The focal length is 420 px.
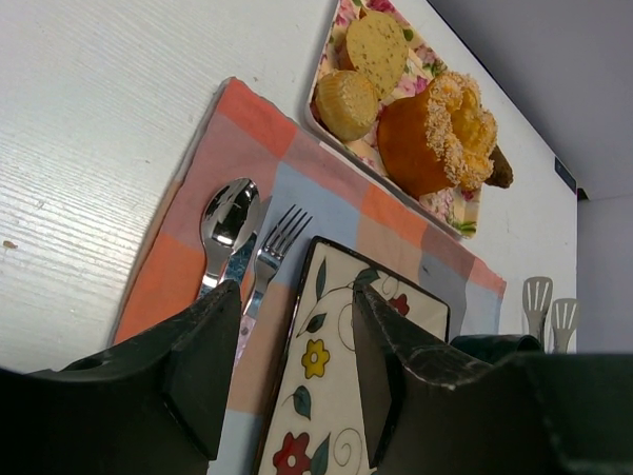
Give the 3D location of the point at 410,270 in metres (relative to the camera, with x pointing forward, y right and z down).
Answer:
(0.461, 0.104, 0.036)

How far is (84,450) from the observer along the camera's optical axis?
0.179 feet

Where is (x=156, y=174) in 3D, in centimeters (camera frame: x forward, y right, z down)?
(29.7, -11.6, -4.6)

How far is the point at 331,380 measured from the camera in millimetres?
363

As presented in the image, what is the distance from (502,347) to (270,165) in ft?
1.032

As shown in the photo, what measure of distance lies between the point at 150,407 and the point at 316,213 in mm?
322

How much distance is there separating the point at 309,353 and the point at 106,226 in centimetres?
18.5

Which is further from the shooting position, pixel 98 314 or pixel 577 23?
pixel 577 23

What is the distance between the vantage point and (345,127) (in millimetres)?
390

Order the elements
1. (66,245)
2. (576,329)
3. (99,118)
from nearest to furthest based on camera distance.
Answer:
(66,245)
(99,118)
(576,329)

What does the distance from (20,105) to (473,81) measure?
40.5cm

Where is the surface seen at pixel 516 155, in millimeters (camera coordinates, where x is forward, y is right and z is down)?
(695, 335, -137)

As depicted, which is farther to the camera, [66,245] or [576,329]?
[576,329]

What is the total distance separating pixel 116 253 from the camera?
0.893ft

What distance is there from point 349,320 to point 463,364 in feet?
1.033

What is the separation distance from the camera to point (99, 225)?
26.8cm

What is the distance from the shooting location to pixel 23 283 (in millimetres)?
237

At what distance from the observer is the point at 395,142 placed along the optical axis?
438mm

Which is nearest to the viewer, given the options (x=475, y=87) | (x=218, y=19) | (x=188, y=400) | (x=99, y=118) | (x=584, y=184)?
(x=188, y=400)

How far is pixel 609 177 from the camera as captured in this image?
82.5cm

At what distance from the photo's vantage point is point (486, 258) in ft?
1.905

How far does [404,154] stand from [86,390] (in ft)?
1.362

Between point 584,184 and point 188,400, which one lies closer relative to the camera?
point 188,400
